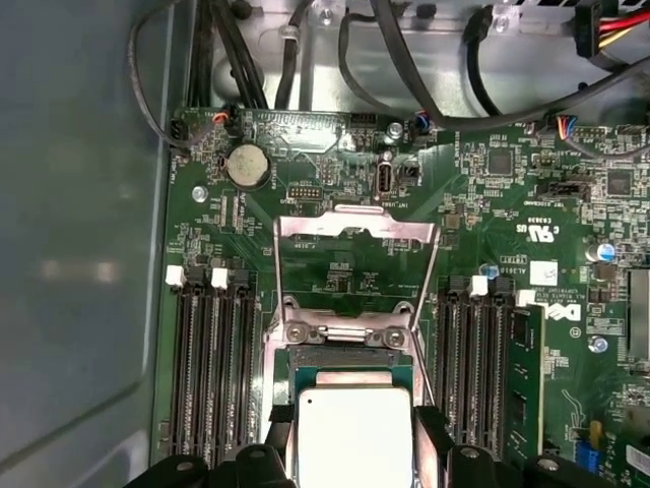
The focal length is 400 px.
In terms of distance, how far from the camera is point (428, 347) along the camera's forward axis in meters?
0.190

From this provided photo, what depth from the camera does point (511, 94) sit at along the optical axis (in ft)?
0.691

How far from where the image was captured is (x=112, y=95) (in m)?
0.149

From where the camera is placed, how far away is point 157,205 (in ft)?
0.632

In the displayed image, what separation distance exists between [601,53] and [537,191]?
0.065 meters

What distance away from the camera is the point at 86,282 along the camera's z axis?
0.140 m

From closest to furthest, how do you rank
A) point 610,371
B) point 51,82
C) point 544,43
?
1. point 51,82
2. point 610,371
3. point 544,43

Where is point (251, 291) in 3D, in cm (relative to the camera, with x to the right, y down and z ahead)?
(-3.4, 2.0, 19.3)

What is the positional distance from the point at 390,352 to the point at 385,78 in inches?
5.57

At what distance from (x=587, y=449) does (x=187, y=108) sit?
249mm

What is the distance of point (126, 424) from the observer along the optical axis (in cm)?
17.3

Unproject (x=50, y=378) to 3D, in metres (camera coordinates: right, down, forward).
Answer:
(-0.085, 0.040, 0.124)

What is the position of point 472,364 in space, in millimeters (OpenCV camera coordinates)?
(70, 53, 187)

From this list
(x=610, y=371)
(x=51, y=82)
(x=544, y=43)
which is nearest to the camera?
(x=51, y=82)

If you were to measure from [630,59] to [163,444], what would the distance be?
287 mm

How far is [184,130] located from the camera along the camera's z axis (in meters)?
0.192

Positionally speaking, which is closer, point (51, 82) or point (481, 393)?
point (51, 82)

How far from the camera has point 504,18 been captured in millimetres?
210

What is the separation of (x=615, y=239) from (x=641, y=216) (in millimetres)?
17

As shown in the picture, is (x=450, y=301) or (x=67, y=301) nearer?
(x=67, y=301)

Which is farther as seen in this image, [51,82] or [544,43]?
[544,43]

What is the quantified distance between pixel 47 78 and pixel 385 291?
151mm

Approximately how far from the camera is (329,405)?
0.485 feet
